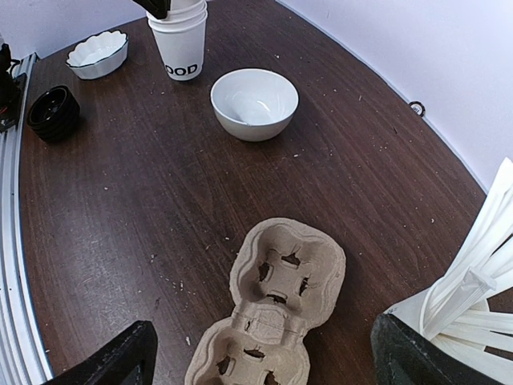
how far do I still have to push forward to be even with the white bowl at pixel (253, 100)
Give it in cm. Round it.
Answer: 35 cm
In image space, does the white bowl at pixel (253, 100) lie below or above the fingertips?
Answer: above
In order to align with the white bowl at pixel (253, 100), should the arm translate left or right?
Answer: left
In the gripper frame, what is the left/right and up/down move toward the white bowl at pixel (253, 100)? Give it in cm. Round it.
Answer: left by 1 cm; up by 5 cm
